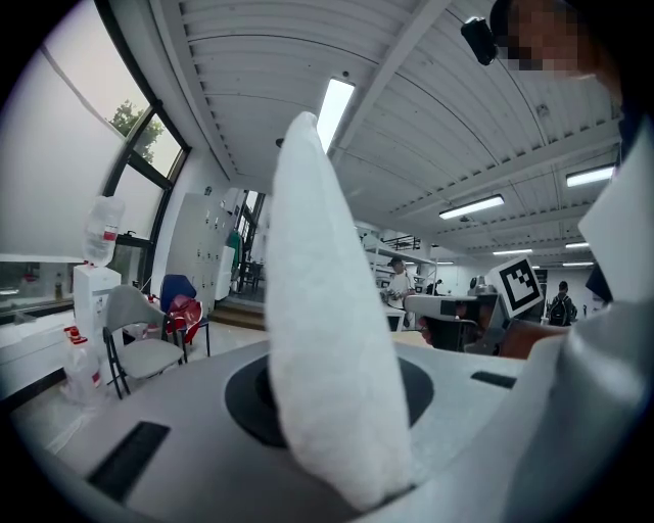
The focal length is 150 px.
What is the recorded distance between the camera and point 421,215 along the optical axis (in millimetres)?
3335

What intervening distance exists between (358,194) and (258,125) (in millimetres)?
2264

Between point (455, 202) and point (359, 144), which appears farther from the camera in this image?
point (455, 202)

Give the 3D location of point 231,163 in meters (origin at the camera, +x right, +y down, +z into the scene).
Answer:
(-1.814, -1.841, 2.446)

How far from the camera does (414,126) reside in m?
1.263

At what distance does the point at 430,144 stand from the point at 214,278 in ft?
12.152

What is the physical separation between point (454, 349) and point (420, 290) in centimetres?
417.7

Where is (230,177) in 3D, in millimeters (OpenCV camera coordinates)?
(-1954, -1687, 2680)

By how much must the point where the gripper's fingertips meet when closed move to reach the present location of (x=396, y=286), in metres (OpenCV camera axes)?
(1.192, 0.412, 2.318)

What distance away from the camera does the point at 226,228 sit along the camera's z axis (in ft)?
7.797

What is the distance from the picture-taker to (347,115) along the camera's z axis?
1297mm

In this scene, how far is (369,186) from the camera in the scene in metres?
2.732

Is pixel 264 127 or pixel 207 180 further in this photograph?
pixel 207 180

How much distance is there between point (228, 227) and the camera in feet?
8.049

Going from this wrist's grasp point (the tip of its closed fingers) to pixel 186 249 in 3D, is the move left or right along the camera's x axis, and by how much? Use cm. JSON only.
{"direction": "left", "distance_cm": 177.5}

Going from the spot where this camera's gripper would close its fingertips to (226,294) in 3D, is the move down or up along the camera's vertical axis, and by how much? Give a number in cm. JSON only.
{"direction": "down", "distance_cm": 67.5}

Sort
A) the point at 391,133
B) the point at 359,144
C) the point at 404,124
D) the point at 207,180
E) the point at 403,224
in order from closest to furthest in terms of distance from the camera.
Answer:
the point at 404,124 < the point at 391,133 < the point at 359,144 < the point at 207,180 < the point at 403,224

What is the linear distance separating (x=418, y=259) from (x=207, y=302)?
172.58 inches

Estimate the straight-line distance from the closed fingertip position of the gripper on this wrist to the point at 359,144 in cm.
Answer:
234.7

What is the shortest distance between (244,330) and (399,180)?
3.597 m

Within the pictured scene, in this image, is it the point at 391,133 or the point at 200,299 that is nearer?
the point at 391,133

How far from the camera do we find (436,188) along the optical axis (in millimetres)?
2231

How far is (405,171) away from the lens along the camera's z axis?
2070 mm

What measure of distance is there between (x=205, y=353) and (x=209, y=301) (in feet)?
3.628

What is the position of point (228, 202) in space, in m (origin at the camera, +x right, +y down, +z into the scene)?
(-2.193, -1.273, 3.060)

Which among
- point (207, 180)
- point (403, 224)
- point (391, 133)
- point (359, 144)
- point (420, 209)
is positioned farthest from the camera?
point (403, 224)

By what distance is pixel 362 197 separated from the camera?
321.8 cm
